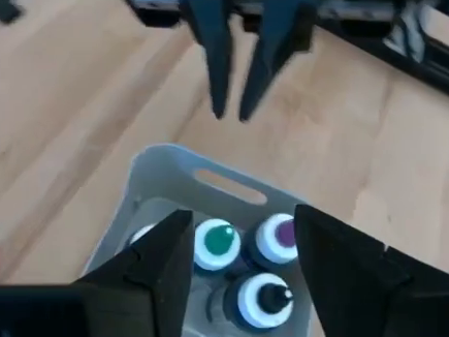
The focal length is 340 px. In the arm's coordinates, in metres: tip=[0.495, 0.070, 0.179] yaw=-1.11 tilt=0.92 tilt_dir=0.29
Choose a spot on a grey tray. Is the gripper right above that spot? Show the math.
Grey tray: pixel (164, 188)
Where the gripper would land: (176, 300)
Offset right in the image ≈ -0.018 m
Offset up in the image ≈ 0.078 m
Image right, in the arm's axes = (cos(yaw), sin(yaw)) = (cos(-1.11), sin(-1.11)) = (0.445, -0.896)
Image up, in the arm's axes = (-sin(yaw), cos(yaw)) = (0.896, 0.445)
Move = offset right · image right + offset up · image up = -0.018 · (0.445, -0.896) + 0.078 · (0.896, 0.445) = (0.062, 0.051) m
New position = tip + move = (0.495, 0.070) + (0.062, 0.051) = (0.557, 0.121) m
Length of the move = √(0.062² + 0.051²) = 0.080 m
Lined up (within 0.02 m)? 0.080 ≥ 0.02, so no
